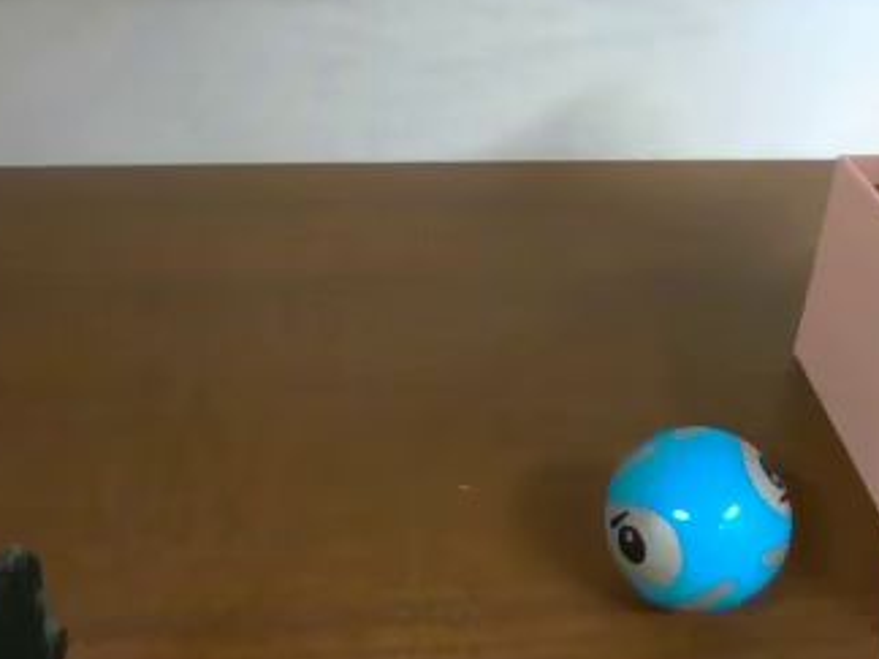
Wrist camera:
gripper opening for the blue ball: 56 mm
the blue ball observed depth: 265 mm
